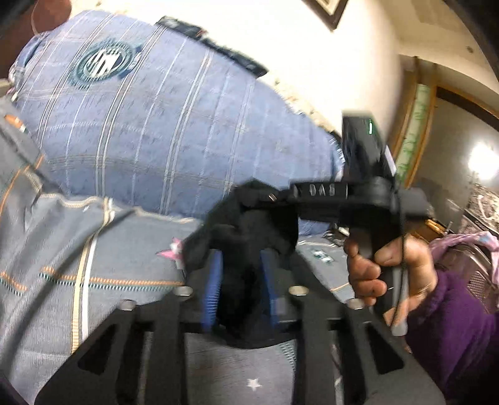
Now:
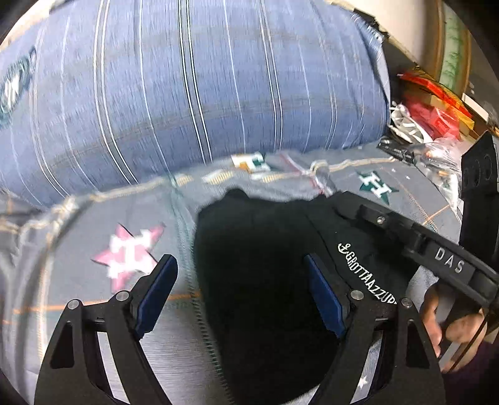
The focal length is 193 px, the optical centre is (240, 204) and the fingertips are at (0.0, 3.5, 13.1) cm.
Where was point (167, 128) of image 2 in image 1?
[209, 187]
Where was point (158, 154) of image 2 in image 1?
[194, 202]
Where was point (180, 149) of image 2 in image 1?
[207, 205]
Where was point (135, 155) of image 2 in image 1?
[180, 195]
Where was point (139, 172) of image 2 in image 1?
[172, 209]
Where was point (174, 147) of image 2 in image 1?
[205, 203]
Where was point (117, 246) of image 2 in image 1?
[178, 251]
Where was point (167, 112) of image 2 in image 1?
[213, 176]
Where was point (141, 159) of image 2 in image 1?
[182, 200]
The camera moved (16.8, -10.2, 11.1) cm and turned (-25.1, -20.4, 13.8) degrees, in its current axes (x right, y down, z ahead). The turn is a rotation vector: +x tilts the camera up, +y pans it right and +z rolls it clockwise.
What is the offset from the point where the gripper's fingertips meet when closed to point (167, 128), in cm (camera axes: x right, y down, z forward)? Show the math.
Same point in image 1: (209, 187)
Lens distortion: too large to triangulate
Depth ≈ 28.6 cm
Right of the camera ≈ -12.2 cm
Down from the camera ≈ -12.7 cm
Offset = (right, down, depth) − fingertips = (-12.2, -12.7, 28.6) − (0.0, 3.5, 13.1) = (-12.2, -16.2, 15.5) cm
Between the fingers? no
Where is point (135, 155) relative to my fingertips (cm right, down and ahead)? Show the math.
Same point in image 1: (180, 195)
Lens distortion: too large to triangulate
Depth ≈ 28.8 cm
Right of the camera ≈ -18.1 cm
Down from the camera ≈ -8.4 cm
Offset = (right, down, depth) − fingertips = (-18.1, -8.4, 28.8) − (0.0, 3.5, 13.1) = (-18.1, -11.9, 15.7) cm
Between the fingers? no
